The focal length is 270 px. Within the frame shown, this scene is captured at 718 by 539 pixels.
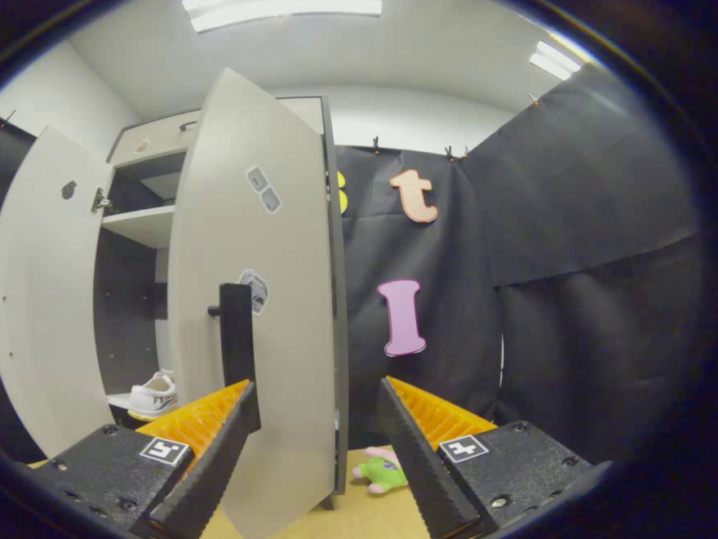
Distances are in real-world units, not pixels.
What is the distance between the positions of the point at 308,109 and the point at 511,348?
47.52 inches

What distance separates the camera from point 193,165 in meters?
0.187

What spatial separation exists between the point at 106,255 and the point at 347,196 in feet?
3.131

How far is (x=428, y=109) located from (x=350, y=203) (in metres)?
1.053

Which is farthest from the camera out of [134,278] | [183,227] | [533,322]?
[533,322]

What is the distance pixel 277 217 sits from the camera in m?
0.309

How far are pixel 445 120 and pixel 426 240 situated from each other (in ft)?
3.294

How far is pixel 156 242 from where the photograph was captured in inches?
21.26

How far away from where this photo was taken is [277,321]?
0.288m

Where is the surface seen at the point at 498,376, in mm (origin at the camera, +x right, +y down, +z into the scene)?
(667, 532, 987)

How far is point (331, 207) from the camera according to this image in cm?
45.0

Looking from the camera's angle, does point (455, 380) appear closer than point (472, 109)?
Yes

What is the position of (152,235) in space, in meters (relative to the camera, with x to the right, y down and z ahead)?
(-0.497, -0.104, 0.488)

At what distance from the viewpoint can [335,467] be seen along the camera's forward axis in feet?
1.192

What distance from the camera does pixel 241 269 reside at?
24.1 centimetres

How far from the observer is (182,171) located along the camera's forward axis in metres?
0.186

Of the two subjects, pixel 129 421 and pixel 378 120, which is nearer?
pixel 129 421
